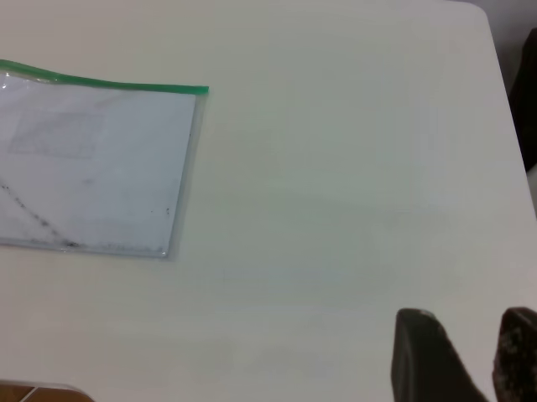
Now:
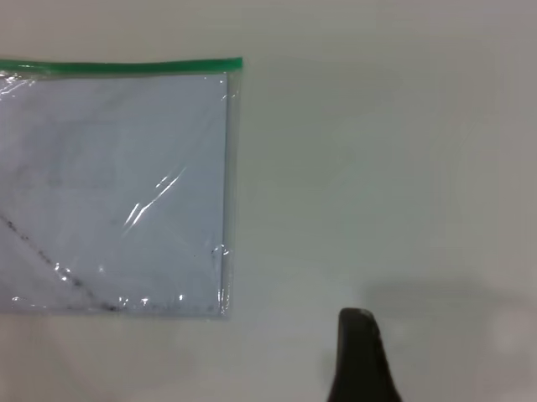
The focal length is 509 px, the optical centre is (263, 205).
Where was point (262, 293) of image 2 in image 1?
[204, 242]
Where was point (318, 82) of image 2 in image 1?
[264, 108]
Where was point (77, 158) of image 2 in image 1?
[64, 136]
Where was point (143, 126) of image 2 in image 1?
[124, 121]
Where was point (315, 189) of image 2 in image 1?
[255, 174]
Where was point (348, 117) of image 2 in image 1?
[284, 131]
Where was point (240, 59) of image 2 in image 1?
[207, 87]
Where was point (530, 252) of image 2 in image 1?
[413, 228]
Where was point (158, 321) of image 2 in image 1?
[111, 257]
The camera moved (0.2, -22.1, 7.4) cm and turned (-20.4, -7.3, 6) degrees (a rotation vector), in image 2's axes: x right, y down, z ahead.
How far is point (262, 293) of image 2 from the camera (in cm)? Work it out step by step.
Same point in image 1: (204, 242)
Lens distortion: small
Without the rotation = (204, 242) rotated by (20.4, 7.3, -6) degrees = (263, 60)
Parallax in y = 60 - 293 = -233 px
Pixels from centre = 60 - 205 = -145 px
Depth = (focal length × move down - pixels from centre × move ahead) / parallax = (509 × (-22.1) - (-145) × 7.4) / (-233) = (-11248.9 - (-1073)) / (-233) = -10175.9 / (-233) = 43.7 cm
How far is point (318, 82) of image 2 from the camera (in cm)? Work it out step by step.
Same point in image 1: (264, 108)
Lens distortion: small
Without the rotation = (264, 108) rotated by (20.4, 7.3, -6) degrees = (312, -108)
Parallax in y = -108 - 82 = -190 px
Pixels from centre = -108 - 205 = -313 px
Depth = (focal length × move down - pixels from centre × move ahead) / parallax = (509 × (-22.1) - (-313) × 7.4) / (-190) = (-11248.9 - (-2316.2)) / (-190) = -8932.7 / (-190) = 47.0 cm
